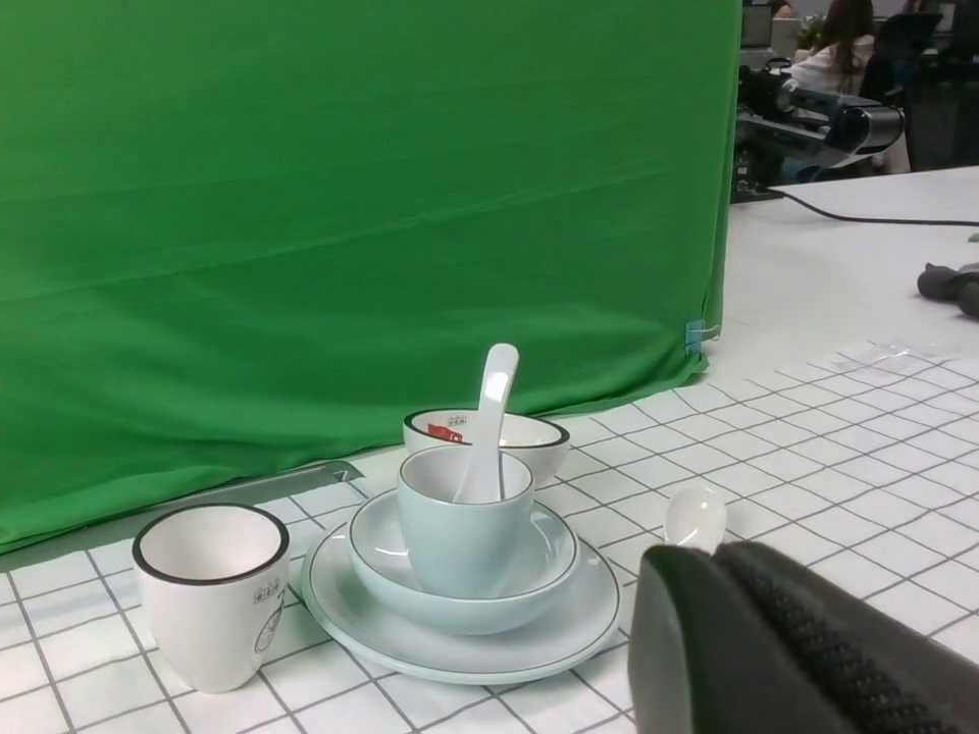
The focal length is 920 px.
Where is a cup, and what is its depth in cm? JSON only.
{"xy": [211, 552], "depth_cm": 48.1}
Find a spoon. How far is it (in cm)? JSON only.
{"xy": [697, 508], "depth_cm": 60.5}
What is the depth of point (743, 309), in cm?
109.8
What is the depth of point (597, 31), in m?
0.690
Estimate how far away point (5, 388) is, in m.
0.573
